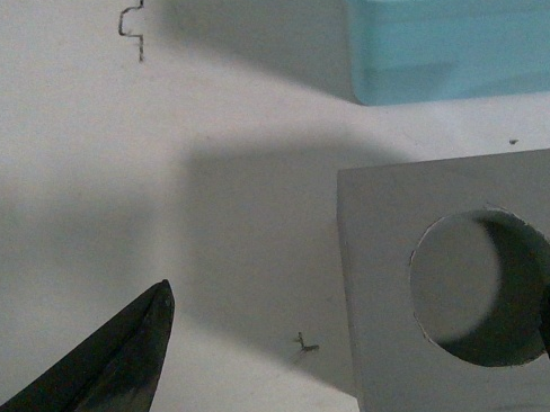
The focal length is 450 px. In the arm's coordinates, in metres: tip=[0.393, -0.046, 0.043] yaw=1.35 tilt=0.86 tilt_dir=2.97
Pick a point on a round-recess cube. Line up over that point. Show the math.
Round-recess cube: at (387, 253)
Going straight down, the gripper lands at: (333, 321)
Offset right in the picture: about 0.017 m
Offset up in the picture: about 0.017 m
Picture right, in the arm's axes = (cos(yaw), sin(yaw)) = (cos(1.35), sin(1.35)) = (0.219, 0.976)
Picture up, in the arm's axes = (-sin(yaw), cos(yaw)) = (-0.976, 0.219)
Move = offset right * picture right + offset up * picture up = 0.017 * (0.219, 0.976) + 0.017 * (-0.976, 0.219) = (-0.013, 0.020) m
New position = tip + move = (0.393, -0.046) + (-0.013, 0.020) = (0.380, -0.026) m
Distance to move = sqrt((-0.013)^2 + 0.020^2) = 0.024 m
Lined up already (within 0.02 m)? 0.024 >= 0.02, so no
